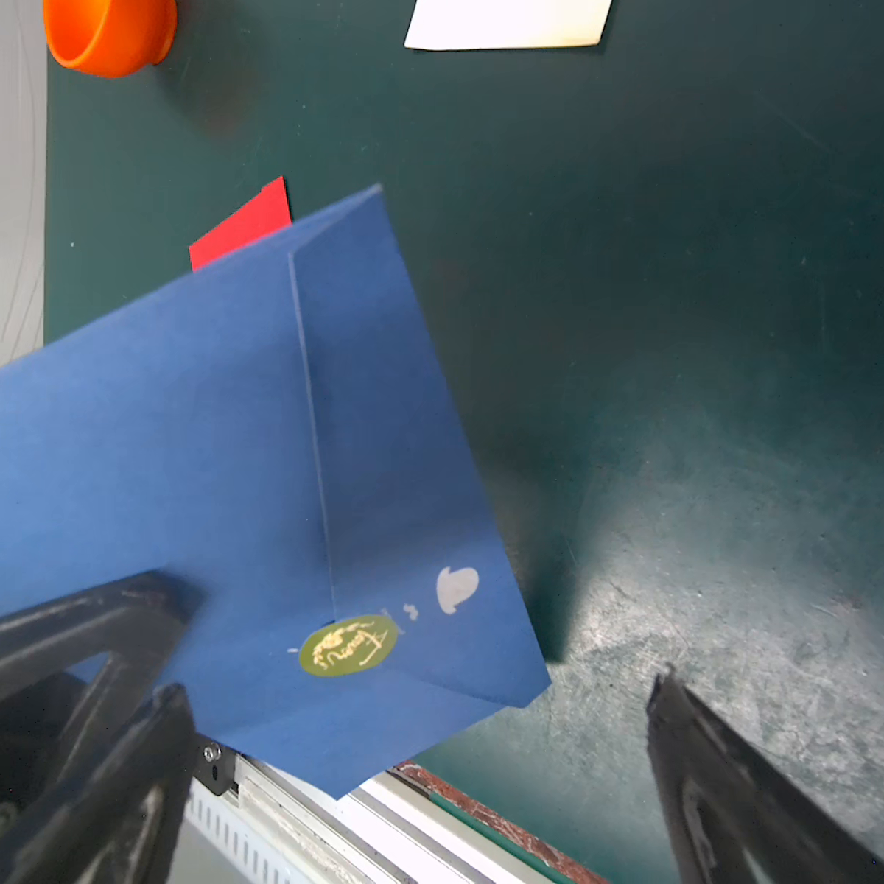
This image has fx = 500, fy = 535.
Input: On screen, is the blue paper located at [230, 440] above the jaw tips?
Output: Yes.
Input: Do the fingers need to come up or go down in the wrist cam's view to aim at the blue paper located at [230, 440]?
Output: Up.
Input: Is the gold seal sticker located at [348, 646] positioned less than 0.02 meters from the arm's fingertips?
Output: No.
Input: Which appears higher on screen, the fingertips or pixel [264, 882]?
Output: The fingertips.
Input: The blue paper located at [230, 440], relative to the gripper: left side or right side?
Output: Left.
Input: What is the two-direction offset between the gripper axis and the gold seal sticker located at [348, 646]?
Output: Left 0.020 meters / down 0.033 meters.
